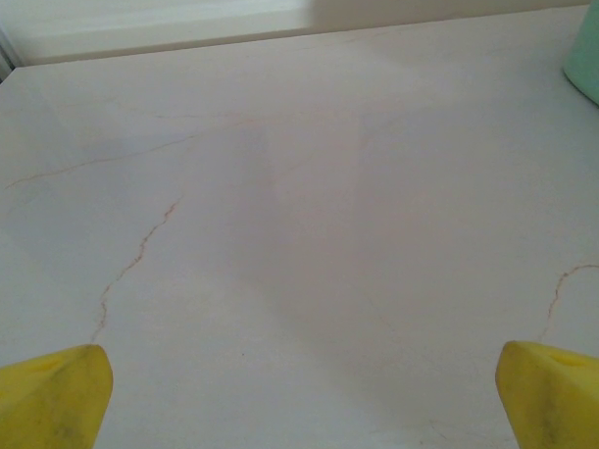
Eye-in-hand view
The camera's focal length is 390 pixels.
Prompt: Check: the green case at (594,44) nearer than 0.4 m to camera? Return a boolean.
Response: true

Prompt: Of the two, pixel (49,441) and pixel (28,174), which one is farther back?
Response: pixel (28,174)

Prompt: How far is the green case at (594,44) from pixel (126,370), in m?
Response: ~0.336 m

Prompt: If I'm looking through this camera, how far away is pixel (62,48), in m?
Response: ~0.408 m

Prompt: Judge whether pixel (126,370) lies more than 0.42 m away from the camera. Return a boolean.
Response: false

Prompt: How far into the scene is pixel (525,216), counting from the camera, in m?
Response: ~0.205 m

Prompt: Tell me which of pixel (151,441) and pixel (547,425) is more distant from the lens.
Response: pixel (151,441)

